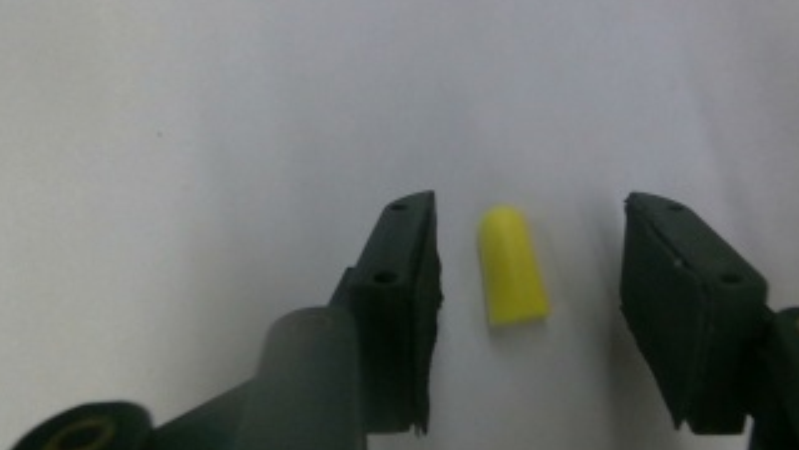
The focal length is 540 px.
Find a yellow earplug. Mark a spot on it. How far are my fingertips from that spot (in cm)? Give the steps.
Where the fingertips would meet: at (526, 233), depth ≈ 11.2 cm
Yellow earplug: at (513, 266), depth ≈ 11.2 cm
Forward = object depth - fingertip depth = 11.2 - 11.2 = 0.0 cm
Right of the fingertips ≈ -0.3 cm
Down from the fingertips ≈ 0.7 cm
Straight-line distance = √(forward² + right² + down²) = √(0.0² + (-0.3)² + 0.7²) = 0.8 cm
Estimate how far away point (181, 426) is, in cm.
6.0
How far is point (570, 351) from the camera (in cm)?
11.8
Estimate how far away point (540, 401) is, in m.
0.12
